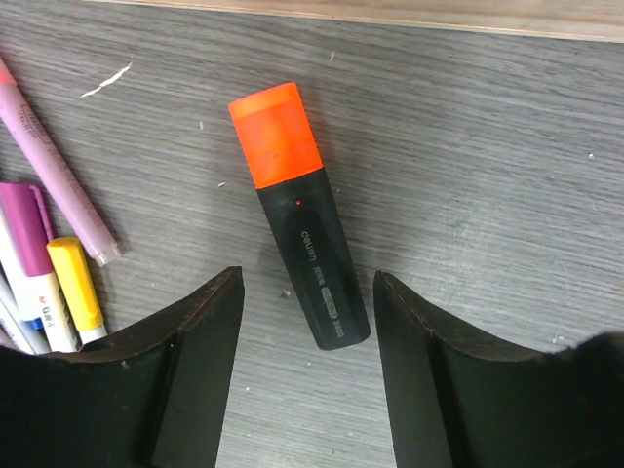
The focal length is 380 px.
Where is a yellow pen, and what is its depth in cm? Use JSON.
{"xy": [65, 253], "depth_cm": 15.9}
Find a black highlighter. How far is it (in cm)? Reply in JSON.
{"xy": [269, 119], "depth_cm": 13.4}
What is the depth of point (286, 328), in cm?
17.1
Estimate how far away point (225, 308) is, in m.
0.12
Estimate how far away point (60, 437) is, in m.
0.05
